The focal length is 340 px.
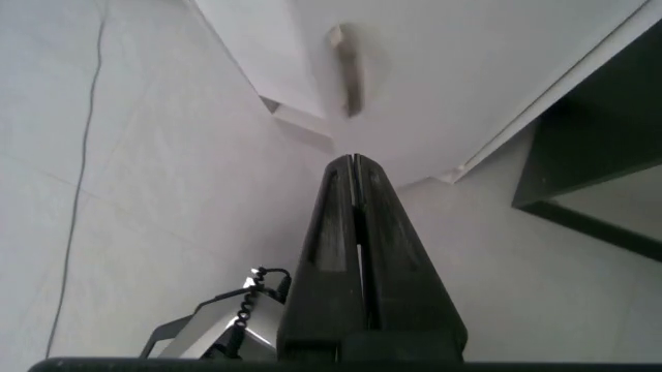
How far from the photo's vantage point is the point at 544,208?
829 mm

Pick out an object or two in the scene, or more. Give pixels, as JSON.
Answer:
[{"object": "metal handle", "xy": [347, 83]}]

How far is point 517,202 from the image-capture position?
33.34 inches
